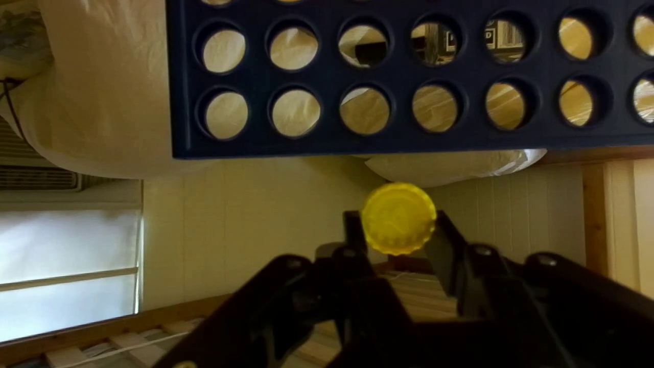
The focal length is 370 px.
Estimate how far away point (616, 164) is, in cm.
138.2
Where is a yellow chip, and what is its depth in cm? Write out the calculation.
Pixel: (398, 213)
Endpoints: (394, 183), (404, 253)
Apparent size = √((404 − 394)² + (253 − 183)²) = 71 px
Actual size ≈ 3.0 cm
Distance from the camera = focal length × actual size / apparent size = 370 × 3.0 / 71 = 15.6 cm
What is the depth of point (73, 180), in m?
1.086
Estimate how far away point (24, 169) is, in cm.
100.8
